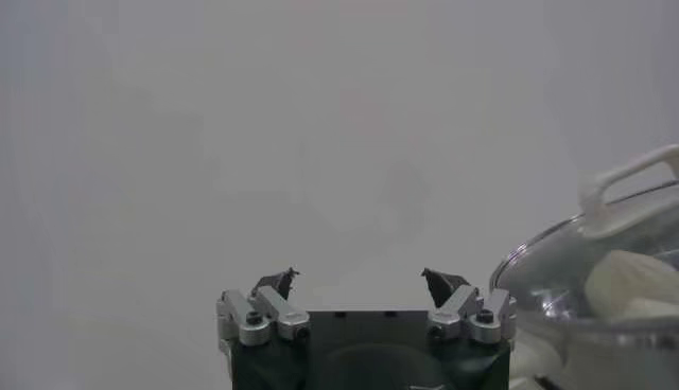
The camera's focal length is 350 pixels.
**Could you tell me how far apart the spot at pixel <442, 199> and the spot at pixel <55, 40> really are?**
72.5 centimetres

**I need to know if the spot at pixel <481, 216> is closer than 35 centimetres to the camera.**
no

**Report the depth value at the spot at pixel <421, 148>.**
63.1 centimetres

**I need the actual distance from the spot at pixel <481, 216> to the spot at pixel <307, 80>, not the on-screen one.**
39.9 centimetres

